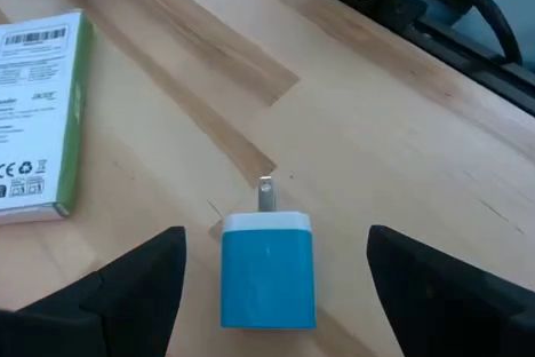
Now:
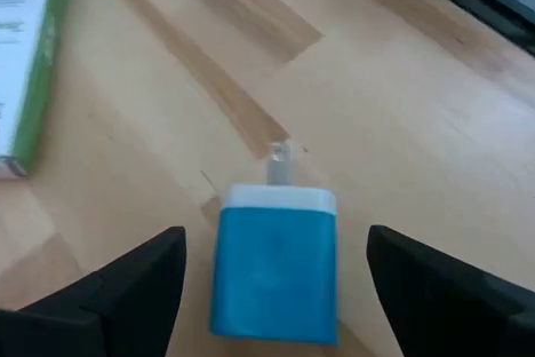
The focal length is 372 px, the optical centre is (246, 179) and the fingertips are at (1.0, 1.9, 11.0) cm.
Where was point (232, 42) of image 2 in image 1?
[225, 90]
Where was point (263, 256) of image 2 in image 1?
[257, 267]
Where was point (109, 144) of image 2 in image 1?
[132, 184]
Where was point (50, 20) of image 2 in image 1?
[77, 86]
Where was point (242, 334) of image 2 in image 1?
[244, 325]
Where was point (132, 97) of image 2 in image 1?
[147, 144]
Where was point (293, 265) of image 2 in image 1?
[280, 272]
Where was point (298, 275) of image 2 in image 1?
[284, 279]
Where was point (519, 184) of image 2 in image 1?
[468, 192]
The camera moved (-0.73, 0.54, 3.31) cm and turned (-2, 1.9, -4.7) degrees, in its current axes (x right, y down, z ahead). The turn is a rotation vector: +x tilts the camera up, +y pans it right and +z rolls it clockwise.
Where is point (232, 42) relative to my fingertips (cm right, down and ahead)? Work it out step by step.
In image 1: (225, 90)
Lens distortion: small
Without the rotation = (225, 90) rotated by (2, -1.9, 4.7) degrees = (220, 74)
Disparity in y = 74 - 42 = 32 px
Pixels from centre = 74 - 179 = -105 px
Depth = (focal length · move down - pixels from centre · move ahead) / disparity = (372 · 0.54 - (-105) · 3.31) / 32 = (200.88 - (-347.55)) / 32 = 548.43 / 32 = 17.1 cm
Right of the camera = (x - centre x) · depth / focal length = (232 - 246) · 17.1 / 372 = -0.6 cm
Down from the camera = (y - centre y) · depth / focal length = (42 - 179) · 17.1 / 372 = -6.3 cm
From the fingertips = (right, down, depth) - fingertips = (-0.6, -6.3, 17.1) - (1.0, 1.9, 11.0) = (-1.6, -8.2, 6.1) cm
If I closed now, would that point be between the fingertips? no
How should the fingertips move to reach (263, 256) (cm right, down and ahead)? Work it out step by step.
In image 1: (257, 267)
Lens distortion: small
Without the rotation = (257, 267) rotated by (2, -1.9, 4.7) degrees = (238, 253)
Disparity in x = 238 - 263 = -25 px
Pixels from centre = 238 - 246 = -8 px
Depth = (focal length · move right - pixels from centre · move ahead) / disparity = (372 · (-0.73) - (-8) · 3.31) / (-25) = (-271.56 - (-26.48)) / (-25) = -245.08 / (-25) = 9.8 cm
Right of the camera = (x - centre x) · depth / focal length = (263 - 246) · 9.8 / 372 = 0.4 cm
Down from the camera = (y - centre y) · depth / focal length = (256 - 179) · 9.8 / 372 = 2.0 cm
From the fingertips = (right, down, depth) - fingertips = (0.4, 2.0, 9.8) - (1.0, 1.9, 11.0) = (-0.6, 0.1, -1.2) cm
If I closed now, would that point be between the fingertips? yes
